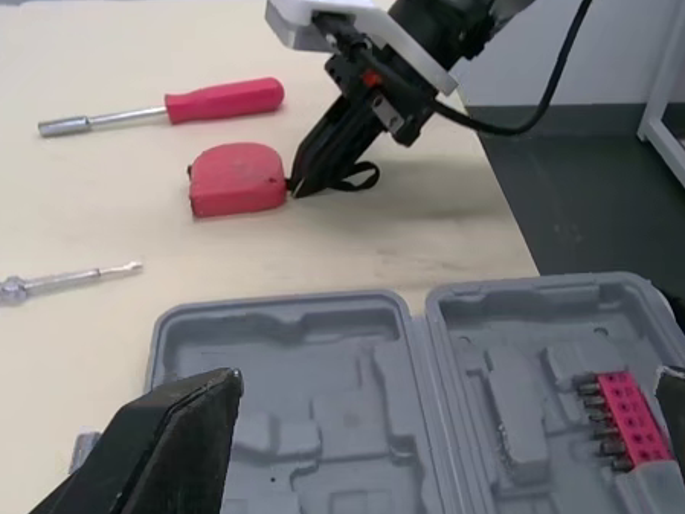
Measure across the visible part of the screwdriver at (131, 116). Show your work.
Physical size ≈ 17.6 cm
Endpoints: (39, 132), (282, 92)
Apparent size = √((282 - 39)² + (132 - 92)²) = 246 px
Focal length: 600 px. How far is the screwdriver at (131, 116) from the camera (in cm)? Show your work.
Distance = focal length · physical size / apparent size = 600 · 17.6 / 246 = 42.9 cm
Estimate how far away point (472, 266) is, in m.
0.34
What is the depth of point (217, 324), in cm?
29.1
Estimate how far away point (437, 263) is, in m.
0.34
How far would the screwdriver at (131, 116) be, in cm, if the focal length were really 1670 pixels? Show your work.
Distance = focal length · physical size / apparent size = 1670 · 17.6 / 246 = 119.5 cm
